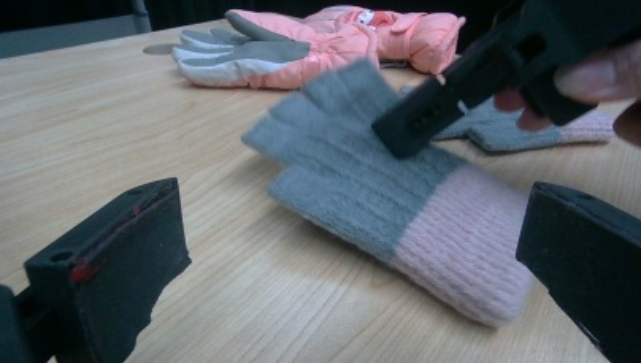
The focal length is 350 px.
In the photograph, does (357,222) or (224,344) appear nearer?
(224,344)

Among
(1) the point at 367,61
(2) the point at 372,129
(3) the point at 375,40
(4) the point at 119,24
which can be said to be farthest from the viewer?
(4) the point at 119,24

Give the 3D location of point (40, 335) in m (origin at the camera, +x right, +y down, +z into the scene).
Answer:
(-0.045, 0.025, 0.055)

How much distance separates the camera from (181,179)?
0.698 feet

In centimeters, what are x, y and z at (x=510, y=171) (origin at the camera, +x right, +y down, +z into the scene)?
(12.8, -0.6, 23.2)

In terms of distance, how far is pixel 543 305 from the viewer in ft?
0.489

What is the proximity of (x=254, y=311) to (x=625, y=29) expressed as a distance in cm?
16.7

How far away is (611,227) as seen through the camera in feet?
0.230

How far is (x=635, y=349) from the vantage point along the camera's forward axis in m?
0.066

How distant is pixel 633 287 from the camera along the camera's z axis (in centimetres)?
6.5

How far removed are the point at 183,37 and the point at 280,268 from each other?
0.306m

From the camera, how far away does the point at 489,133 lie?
0.257 m

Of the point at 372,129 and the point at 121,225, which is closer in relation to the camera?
the point at 121,225

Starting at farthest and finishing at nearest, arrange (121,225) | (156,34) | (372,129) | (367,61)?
(156,34), (367,61), (372,129), (121,225)

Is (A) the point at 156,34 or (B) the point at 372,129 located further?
(A) the point at 156,34

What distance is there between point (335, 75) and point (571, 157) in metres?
0.186

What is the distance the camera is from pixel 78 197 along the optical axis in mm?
196

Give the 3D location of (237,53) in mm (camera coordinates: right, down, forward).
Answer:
(-78, -120, 321)

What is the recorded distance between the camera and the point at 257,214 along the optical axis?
190 mm

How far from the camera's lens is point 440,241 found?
6.06 inches

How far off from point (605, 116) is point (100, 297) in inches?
14.91

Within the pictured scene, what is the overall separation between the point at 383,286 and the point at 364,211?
1.37 inches

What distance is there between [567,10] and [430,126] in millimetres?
66
